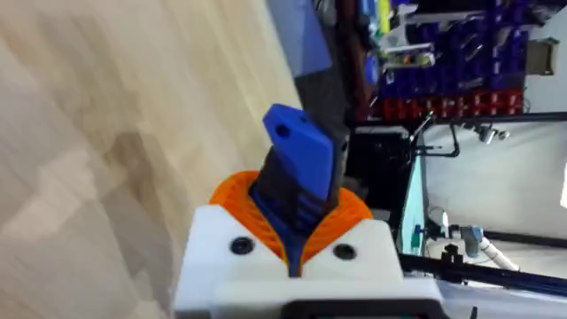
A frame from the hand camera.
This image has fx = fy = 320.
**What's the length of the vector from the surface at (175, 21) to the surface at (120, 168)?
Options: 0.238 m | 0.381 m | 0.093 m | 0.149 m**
0.149 m

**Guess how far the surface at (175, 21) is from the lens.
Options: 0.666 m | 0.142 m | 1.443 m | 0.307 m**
0.307 m

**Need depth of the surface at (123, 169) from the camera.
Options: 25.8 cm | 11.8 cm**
25.8 cm

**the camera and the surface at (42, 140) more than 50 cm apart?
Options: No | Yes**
No

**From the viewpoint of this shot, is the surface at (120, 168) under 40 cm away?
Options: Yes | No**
Yes

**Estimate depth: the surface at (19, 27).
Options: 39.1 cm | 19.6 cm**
19.6 cm

